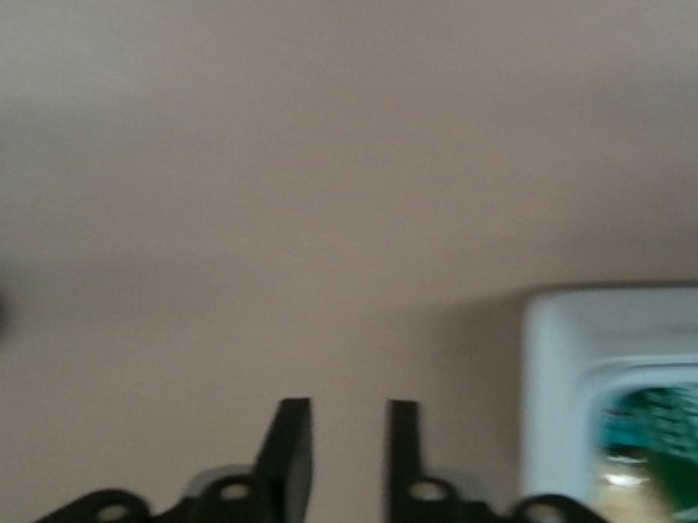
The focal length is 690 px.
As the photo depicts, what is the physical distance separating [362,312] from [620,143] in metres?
0.17

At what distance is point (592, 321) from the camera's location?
0.31 metres

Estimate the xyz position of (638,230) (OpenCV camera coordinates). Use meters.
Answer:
(0.160, -0.017, 0.371)

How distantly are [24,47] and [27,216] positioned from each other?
0.09 meters

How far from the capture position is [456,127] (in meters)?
0.36

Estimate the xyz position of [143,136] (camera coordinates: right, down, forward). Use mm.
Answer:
(-110, -68, 374)

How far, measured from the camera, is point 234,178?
0.38 meters

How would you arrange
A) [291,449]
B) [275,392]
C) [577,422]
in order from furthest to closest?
1. [275,392]
2. [577,422]
3. [291,449]

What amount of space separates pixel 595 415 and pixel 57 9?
1.069 feet

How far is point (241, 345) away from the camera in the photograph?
0.41m

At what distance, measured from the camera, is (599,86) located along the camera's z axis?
351mm

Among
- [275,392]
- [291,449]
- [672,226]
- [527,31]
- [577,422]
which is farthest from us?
[275,392]

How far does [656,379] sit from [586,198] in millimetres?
134

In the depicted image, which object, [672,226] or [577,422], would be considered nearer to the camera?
[577,422]

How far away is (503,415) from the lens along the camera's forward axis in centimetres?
40.7

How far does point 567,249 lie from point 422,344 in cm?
9.7

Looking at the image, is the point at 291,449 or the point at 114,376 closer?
the point at 291,449

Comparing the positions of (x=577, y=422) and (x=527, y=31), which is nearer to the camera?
(x=577, y=422)

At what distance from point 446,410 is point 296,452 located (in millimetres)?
278

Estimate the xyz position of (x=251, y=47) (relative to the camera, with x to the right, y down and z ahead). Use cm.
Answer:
(-5.1, -11.2, 35.7)

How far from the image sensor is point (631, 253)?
1.230ft

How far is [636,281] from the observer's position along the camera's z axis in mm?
379

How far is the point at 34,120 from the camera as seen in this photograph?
1.233 ft
